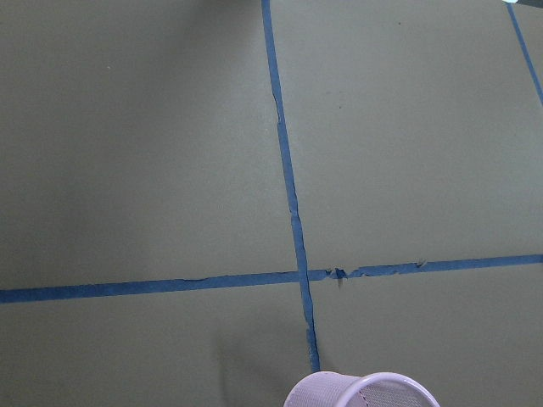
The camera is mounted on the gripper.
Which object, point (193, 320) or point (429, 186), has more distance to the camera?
point (429, 186)

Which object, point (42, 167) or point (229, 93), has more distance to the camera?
point (229, 93)

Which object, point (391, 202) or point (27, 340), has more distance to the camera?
point (391, 202)

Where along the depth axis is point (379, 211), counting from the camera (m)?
0.415

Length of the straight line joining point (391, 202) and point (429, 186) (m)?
0.057

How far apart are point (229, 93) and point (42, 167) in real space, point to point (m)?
0.189

